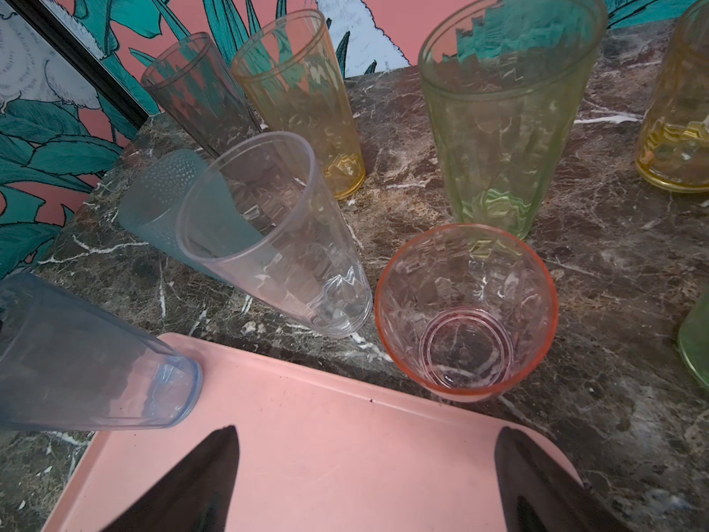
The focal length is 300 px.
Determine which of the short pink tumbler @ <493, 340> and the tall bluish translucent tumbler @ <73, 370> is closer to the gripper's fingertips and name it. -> The short pink tumbler.
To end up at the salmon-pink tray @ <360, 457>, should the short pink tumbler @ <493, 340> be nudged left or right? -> Left.
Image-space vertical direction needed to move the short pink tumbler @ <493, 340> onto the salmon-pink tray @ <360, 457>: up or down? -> Down.
